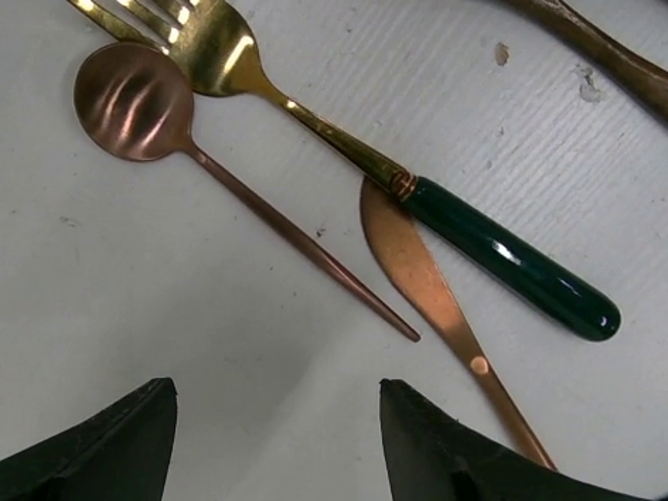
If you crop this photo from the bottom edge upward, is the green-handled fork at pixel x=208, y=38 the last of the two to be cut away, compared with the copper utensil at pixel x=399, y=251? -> yes
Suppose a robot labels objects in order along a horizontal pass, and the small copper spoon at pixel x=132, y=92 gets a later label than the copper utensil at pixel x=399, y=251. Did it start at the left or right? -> right
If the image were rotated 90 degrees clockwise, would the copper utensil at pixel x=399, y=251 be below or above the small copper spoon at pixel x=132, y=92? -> below
